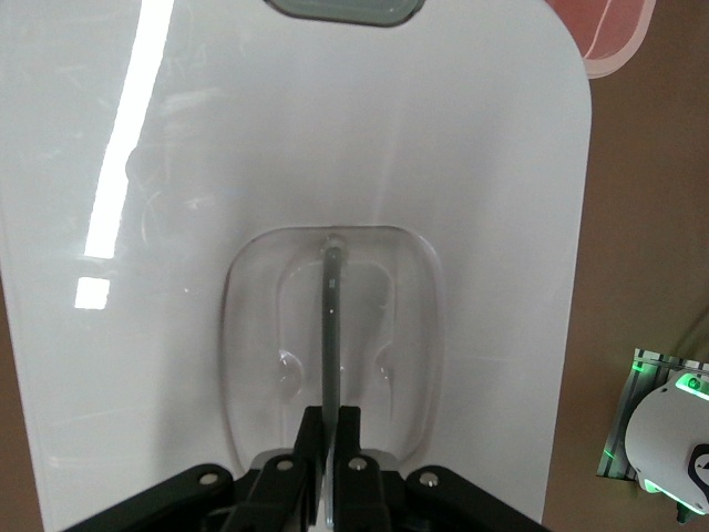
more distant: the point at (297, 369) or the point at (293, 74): the point at (297, 369)
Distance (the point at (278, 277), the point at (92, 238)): 7.0 cm
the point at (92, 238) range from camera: 16.0 cm
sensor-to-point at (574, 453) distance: 60.2 cm
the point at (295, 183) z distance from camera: 16.9 cm
